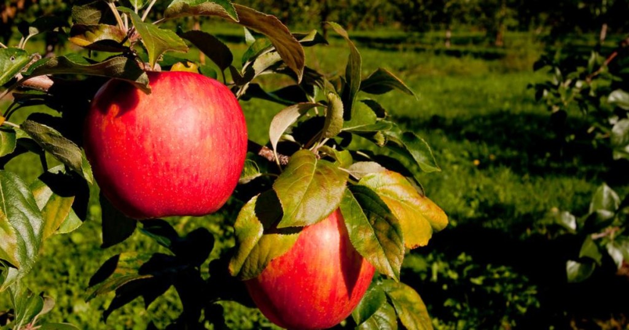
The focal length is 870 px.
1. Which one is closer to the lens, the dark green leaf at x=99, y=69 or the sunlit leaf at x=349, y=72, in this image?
The dark green leaf.
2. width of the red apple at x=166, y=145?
77 mm.
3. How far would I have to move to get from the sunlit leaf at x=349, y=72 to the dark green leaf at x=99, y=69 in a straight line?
157 mm.
